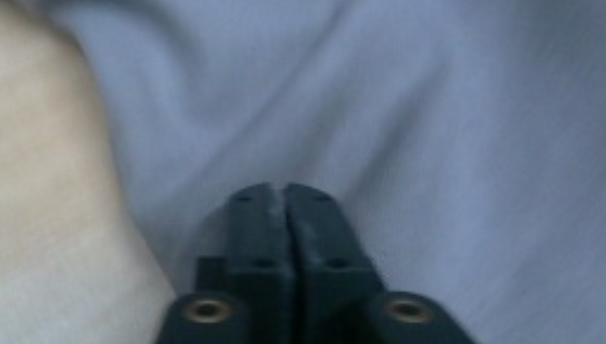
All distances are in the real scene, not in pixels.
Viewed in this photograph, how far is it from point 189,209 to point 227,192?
0.033ft

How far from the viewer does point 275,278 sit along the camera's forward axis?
7.6cm

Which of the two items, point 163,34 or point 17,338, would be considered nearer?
point 17,338

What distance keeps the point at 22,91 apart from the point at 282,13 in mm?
77

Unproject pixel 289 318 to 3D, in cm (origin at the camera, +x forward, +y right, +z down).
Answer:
(8.1, -0.2, 2.3)

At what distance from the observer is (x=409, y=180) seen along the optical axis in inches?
4.67

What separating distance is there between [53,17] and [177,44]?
1.50 inches

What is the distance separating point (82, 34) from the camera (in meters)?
0.137

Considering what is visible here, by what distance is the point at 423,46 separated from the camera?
0.151 meters

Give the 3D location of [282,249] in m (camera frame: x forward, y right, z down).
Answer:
(0.083, -0.003, 0.012)

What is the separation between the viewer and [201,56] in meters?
0.136

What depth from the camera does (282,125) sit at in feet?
0.415

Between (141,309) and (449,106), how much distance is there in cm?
8.9

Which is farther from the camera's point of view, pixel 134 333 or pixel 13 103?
pixel 13 103

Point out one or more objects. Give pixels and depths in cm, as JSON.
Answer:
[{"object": "grey cloth", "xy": [464, 103], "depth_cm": 13.7}]

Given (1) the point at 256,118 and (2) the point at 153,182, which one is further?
(1) the point at 256,118

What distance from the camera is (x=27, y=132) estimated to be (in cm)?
12.8

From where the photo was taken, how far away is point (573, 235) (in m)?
0.115
